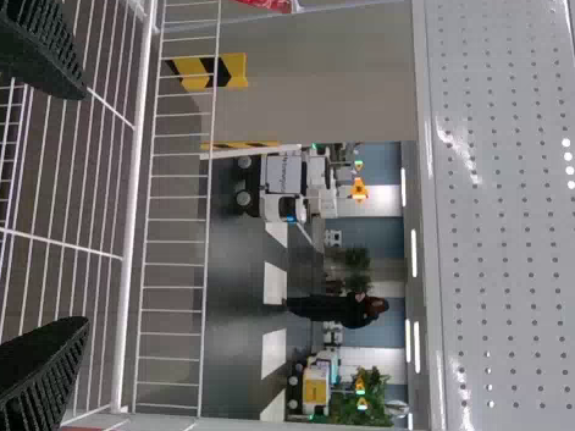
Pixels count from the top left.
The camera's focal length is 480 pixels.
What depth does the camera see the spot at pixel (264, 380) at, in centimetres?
639.4 cm or so.
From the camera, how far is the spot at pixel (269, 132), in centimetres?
That's 231.0 cm.
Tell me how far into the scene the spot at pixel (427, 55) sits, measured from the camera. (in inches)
The camera is 22.4 in from the spot at pixel (427, 55).
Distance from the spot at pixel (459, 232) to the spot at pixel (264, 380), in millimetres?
Straight line: 6276 mm.
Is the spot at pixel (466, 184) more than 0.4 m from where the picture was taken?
Yes.
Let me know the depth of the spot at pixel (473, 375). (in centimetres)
Its depth is about 49.4 cm.
